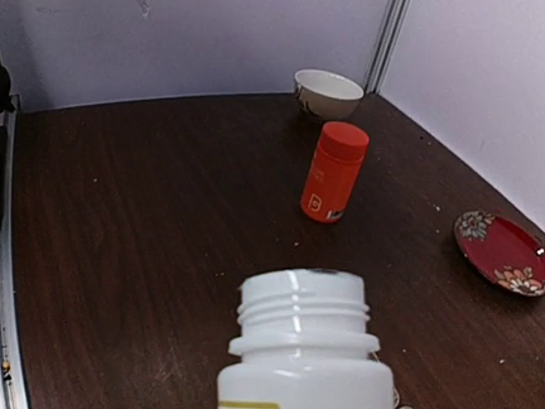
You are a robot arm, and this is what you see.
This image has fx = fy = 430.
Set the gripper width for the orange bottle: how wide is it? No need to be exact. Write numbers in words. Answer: Five centimetres
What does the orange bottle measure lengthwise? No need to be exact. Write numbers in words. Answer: Eleven centimetres
